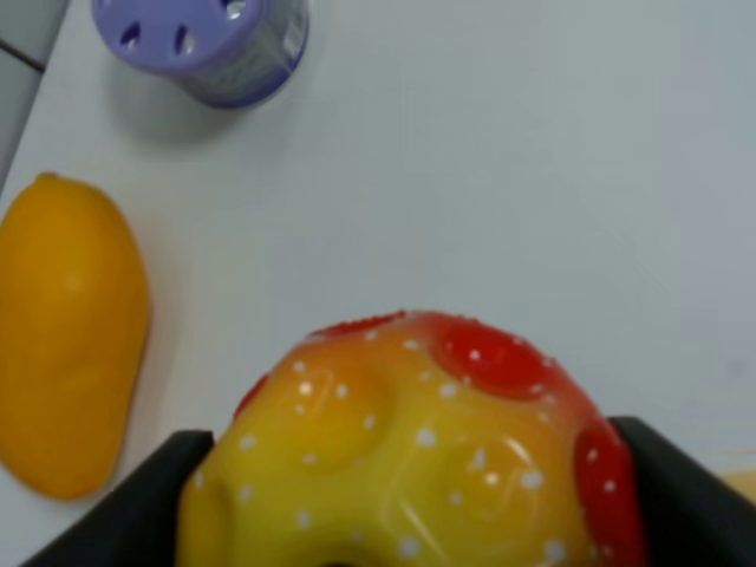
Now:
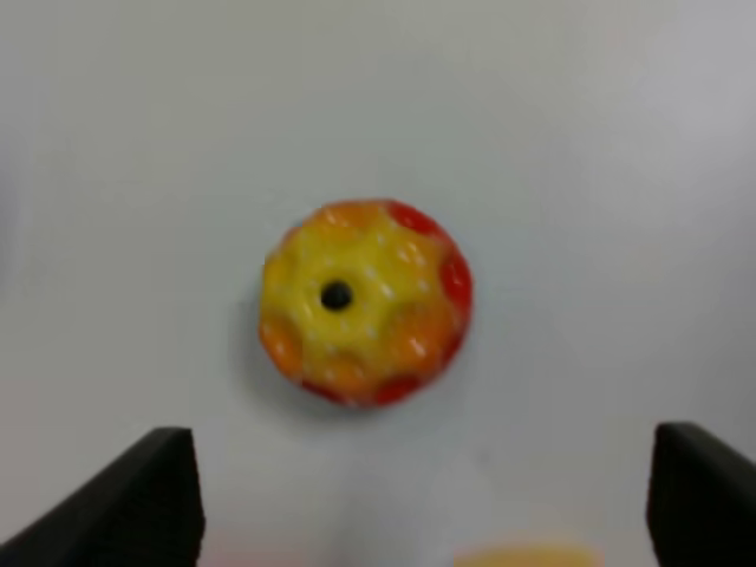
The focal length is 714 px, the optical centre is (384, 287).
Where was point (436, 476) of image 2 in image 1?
[703, 368]
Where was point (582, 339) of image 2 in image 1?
out of view
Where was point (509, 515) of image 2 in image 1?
out of view
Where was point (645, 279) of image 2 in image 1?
out of view
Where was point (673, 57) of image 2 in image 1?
out of view
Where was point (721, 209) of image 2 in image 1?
out of view
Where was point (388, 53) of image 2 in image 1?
out of view
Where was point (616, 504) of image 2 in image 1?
out of view
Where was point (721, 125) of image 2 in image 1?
out of view
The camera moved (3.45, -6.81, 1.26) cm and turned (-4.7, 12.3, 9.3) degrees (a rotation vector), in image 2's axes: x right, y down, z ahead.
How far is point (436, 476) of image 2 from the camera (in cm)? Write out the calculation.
Same point in image 1: (703, 368)
Lens distortion: small
Corrected for the turn = (703, 368) rotated by (4.7, -12.3, -9.3) degrees = (536, 269)
Parallax in y = 269 − 476 = -207 px
Pixels from centre = 269 − 287 = -18 px
Depth = (focal length × move down − pixels from centre × move ahead) ÷ parallax = (714 × (-6.81) − (-18) × 1.26) ÷ (-207) = (-4862.34 − (-22.68)) ÷ (-207) = -4839.66 ÷ (-207) = 23.4 cm
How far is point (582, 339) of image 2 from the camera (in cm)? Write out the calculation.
Same point in image 1: out of view, so can't triangulate
Depth by eye ≈ 23.5 cm
